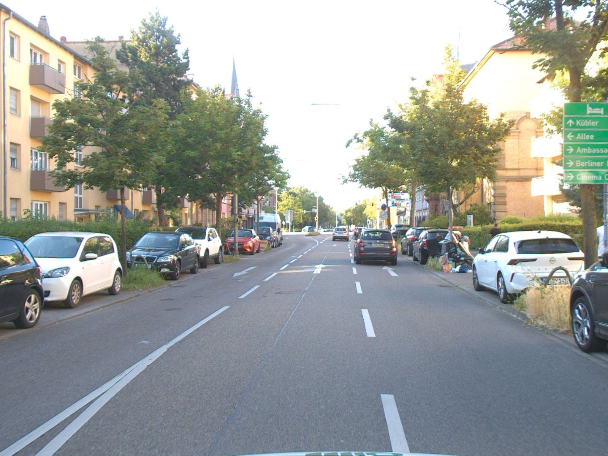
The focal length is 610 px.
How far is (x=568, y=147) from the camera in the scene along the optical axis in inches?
372

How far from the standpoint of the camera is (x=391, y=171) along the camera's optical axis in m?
51.1

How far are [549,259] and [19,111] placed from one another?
30.0 metres

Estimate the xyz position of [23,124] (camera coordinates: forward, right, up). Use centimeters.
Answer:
(3341, -1507, 528)

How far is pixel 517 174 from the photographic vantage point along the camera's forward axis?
5063 cm

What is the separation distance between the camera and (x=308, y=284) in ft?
55.2

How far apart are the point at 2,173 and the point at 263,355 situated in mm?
28343

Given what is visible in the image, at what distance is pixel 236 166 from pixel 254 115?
10.4ft

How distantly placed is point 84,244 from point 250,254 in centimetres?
2290

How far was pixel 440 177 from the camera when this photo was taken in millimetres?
22915

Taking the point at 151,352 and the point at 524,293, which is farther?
the point at 524,293

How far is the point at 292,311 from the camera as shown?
11.2 meters

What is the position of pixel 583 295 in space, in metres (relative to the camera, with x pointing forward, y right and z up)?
(8.24, 3.80, -0.87)

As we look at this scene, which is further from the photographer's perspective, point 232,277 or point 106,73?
point 232,277

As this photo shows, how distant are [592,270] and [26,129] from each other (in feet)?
107

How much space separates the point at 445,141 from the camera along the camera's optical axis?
22.6m

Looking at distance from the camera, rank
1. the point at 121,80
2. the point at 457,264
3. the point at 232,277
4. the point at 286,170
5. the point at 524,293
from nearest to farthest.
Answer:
the point at 524,293 < the point at 121,80 < the point at 232,277 < the point at 457,264 < the point at 286,170

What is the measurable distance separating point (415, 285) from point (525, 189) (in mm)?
37317

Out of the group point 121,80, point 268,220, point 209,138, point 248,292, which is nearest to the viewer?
point 248,292

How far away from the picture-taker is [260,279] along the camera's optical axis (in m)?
18.8

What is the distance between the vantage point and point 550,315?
9968mm

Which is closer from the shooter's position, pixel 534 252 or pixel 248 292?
pixel 534 252

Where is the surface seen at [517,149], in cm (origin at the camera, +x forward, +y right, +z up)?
(5068, 1783, 622)
